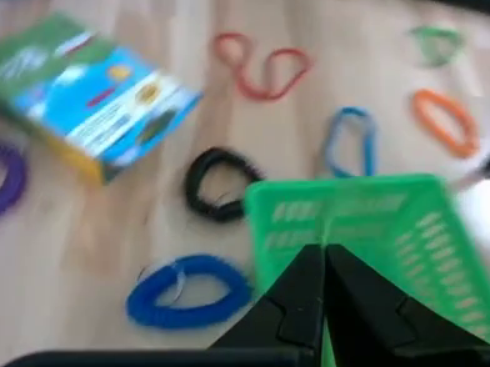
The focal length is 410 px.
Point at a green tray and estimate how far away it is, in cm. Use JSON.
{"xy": [388, 215], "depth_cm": 23.5}
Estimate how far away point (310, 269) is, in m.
0.089
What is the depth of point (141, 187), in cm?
23.8
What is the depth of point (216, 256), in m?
0.228
